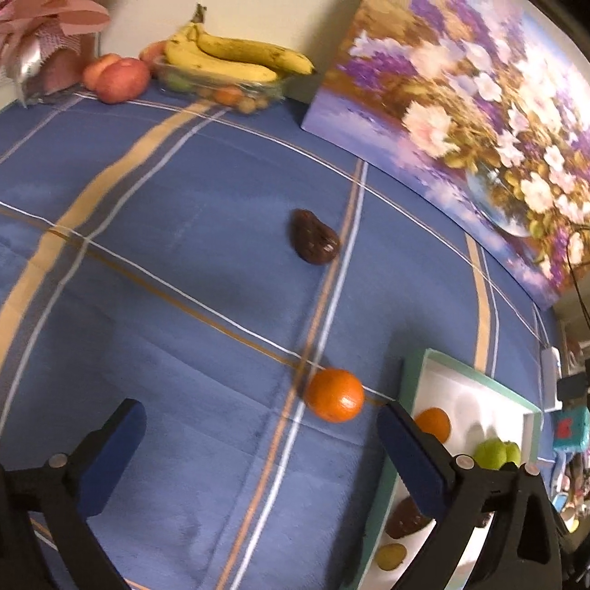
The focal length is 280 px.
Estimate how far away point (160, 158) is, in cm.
22.6
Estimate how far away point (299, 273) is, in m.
0.216
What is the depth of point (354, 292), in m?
0.223
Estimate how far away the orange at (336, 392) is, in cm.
17.1
